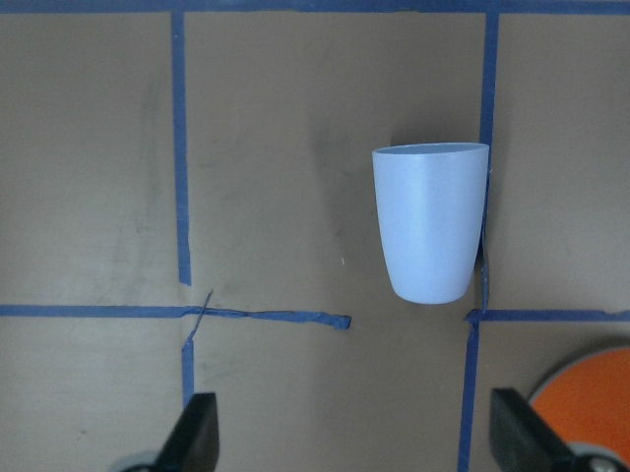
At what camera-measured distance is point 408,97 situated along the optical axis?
350mm

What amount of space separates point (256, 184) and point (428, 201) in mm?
138

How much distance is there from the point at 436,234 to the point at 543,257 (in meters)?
0.127

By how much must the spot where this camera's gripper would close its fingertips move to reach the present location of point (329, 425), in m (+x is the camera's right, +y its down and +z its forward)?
(-0.001, 0.104, 0.234)

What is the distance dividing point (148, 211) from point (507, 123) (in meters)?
0.290

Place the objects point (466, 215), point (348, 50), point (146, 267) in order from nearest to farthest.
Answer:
point (466, 215), point (348, 50), point (146, 267)

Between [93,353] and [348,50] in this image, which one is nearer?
[348,50]

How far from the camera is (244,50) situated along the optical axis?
346 millimetres

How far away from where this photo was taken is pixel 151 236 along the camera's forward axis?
1.209ft

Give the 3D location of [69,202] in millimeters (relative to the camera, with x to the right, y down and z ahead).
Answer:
(-197, -29, 365)

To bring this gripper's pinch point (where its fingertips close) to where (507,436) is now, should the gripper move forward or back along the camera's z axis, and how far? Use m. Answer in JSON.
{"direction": "back", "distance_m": 0.029}

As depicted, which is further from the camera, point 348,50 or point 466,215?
point 348,50

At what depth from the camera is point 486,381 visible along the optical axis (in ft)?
1.268

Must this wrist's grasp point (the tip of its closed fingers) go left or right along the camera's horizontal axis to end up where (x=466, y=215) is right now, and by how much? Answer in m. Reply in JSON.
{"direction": "right", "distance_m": 0.086}

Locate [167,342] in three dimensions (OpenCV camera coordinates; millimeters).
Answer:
(-124, 88, 383)

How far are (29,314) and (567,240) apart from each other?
446 mm

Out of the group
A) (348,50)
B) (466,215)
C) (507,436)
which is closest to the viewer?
(507,436)

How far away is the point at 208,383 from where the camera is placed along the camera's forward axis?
38.9cm

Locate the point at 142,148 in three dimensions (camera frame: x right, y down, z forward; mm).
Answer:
(-136, -70, 357)

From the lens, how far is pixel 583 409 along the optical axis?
1.204 ft

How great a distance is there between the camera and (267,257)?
1.217 feet

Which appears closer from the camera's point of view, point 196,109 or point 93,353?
point 196,109

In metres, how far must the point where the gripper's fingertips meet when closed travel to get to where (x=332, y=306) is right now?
0.217

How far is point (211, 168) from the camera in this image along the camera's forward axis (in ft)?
1.180

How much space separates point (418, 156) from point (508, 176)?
0.371 feet

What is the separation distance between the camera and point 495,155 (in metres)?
0.357

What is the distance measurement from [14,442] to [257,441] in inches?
8.43
